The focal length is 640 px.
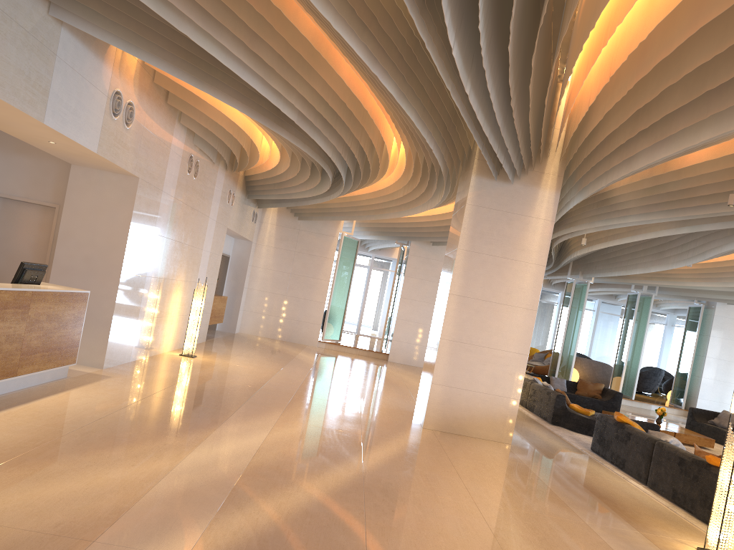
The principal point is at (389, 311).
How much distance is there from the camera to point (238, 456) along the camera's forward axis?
5577 mm

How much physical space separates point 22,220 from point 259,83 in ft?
14.2

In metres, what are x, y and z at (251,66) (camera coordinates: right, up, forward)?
(-1.34, 2.41, 6.23)

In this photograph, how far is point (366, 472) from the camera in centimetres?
587

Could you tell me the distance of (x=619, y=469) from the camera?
8.37m

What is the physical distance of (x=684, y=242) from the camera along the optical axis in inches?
465

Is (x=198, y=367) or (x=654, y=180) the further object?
(x=198, y=367)

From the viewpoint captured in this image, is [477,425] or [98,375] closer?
[98,375]

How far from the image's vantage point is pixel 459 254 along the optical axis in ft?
28.4

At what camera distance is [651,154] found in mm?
6520

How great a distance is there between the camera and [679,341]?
84.2 feet

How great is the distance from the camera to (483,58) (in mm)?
4978

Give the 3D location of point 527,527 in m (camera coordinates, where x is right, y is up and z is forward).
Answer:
(1.12, -1.75, 5.15)

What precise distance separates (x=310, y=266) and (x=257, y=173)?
4.58 metres

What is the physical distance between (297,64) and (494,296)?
3990mm

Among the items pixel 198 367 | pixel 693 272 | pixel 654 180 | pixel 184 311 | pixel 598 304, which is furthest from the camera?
pixel 598 304

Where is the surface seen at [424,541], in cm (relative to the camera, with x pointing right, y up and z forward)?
(25, -158, 439)

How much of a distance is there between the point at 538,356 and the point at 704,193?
1475 cm

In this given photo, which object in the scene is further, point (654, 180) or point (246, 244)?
point (246, 244)

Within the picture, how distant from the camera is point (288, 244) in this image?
18.3m

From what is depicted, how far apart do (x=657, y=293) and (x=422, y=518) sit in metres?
16.8

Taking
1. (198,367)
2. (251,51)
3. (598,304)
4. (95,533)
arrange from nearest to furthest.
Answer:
(95,533) < (251,51) < (198,367) < (598,304)

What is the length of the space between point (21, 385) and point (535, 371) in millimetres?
17608
